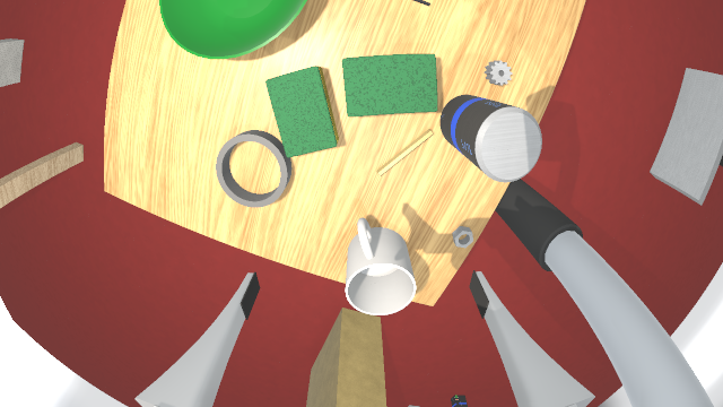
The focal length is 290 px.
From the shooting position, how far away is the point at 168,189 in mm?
362

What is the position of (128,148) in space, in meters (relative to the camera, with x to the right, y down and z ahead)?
(-0.345, -0.081, 0.334)

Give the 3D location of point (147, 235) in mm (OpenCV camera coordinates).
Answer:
(-1092, 164, 1219)

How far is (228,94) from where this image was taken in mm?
311

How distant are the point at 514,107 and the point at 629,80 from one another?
141.3 cm

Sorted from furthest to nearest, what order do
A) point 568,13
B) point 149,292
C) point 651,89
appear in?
point 149,292 > point 651,89 > point 568,13

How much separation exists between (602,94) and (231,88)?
1.41 meters

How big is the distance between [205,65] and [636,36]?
1685 millimetres

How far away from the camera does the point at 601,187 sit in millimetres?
1113

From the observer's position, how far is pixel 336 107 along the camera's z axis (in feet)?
1.06

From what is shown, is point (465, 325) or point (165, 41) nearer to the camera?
point (165, 41)

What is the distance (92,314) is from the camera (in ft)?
5.13

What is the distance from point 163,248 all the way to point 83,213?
643 millimetres

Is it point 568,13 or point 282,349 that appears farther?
point 282,349

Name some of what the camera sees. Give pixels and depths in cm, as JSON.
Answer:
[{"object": "gear", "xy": [498, 72], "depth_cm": 29.8}, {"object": "nut", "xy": [463, 241], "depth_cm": 39.2}, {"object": "can", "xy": [493, 136], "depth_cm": 21.4}, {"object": "sponge", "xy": [390, 84], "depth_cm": 27.8}, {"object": "mug", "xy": [379, 280], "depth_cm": 40.8}]

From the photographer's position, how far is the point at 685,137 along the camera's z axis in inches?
32.75

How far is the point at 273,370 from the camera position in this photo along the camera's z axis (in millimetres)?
1652

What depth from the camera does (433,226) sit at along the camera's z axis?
388 mm
